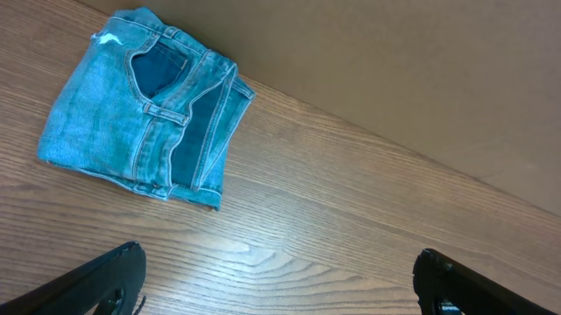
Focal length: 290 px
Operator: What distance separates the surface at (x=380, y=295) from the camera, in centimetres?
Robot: 44 centimetres
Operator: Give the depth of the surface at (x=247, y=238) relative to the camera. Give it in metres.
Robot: 0.39 metres
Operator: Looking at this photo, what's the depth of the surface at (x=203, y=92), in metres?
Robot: 0.34 metres
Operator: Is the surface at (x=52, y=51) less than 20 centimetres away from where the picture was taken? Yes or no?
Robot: no
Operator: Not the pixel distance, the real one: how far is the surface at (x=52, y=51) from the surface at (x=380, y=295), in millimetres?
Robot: 582 millimetres
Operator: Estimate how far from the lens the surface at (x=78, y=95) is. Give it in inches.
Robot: 12 inches
